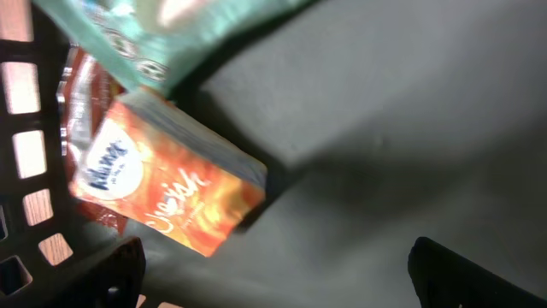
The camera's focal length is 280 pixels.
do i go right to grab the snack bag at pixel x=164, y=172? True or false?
false

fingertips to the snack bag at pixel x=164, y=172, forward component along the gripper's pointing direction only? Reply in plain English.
The gripper's remaining advance to be level with the snack bag at pixel x=164, y=172 is 3.1 cm.

